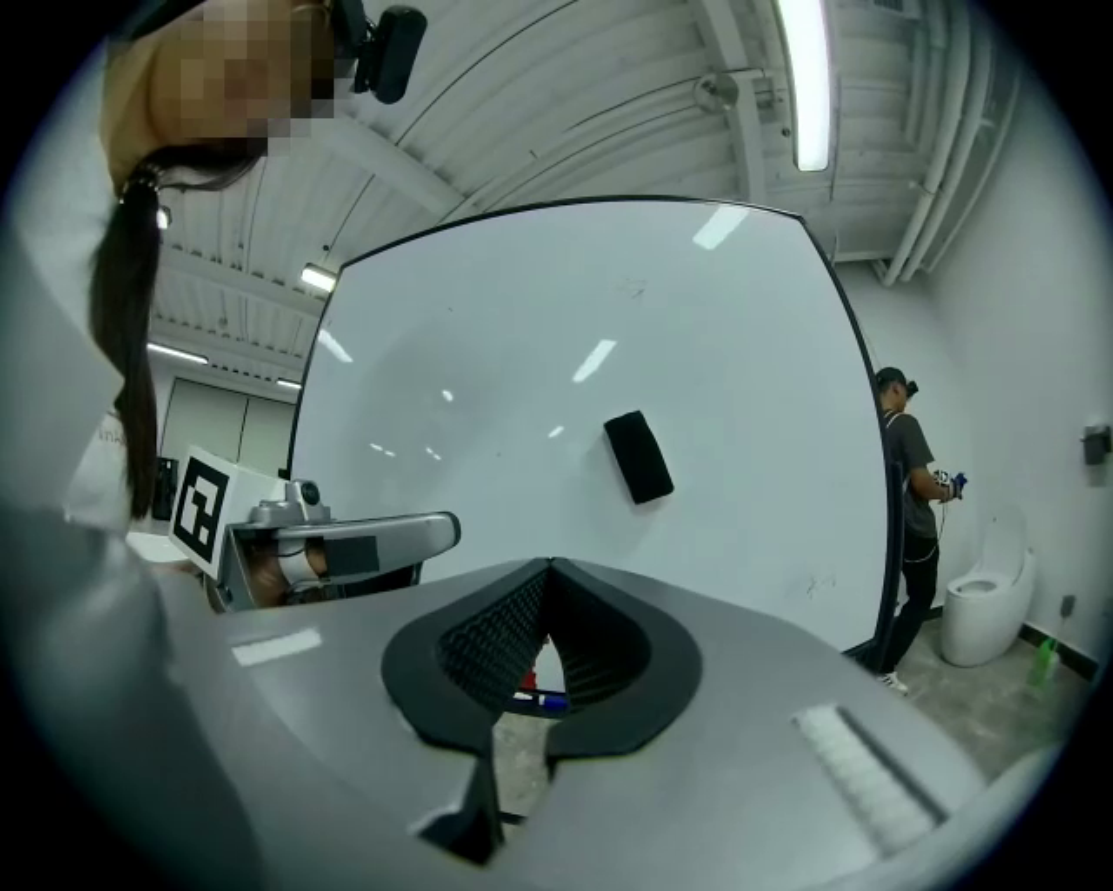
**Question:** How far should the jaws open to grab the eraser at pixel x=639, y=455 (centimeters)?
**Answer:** roughly 5.4 cm

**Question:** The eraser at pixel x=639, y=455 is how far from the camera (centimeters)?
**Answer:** roughly 30.6 cm

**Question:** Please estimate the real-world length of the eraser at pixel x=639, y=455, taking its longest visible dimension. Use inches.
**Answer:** roughly 4.3 in

